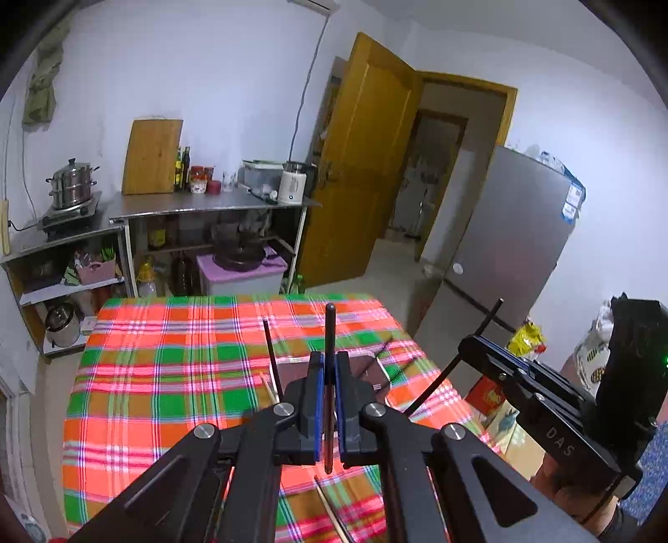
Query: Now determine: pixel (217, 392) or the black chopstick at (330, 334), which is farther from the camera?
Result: Pixel (217, 392).
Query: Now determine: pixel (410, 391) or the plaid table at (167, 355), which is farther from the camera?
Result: Pixel (410, 391).
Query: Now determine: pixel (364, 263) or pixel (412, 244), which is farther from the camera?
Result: Pixel (412, 244).
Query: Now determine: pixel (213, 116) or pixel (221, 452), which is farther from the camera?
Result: Pixel (213, 116).
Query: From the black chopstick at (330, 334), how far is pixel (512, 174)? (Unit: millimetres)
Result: 1250mm.
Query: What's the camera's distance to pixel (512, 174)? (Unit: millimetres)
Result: 864mm.
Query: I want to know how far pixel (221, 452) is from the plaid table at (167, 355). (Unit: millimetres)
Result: 430mm.
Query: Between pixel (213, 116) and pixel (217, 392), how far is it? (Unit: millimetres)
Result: 1536mm.
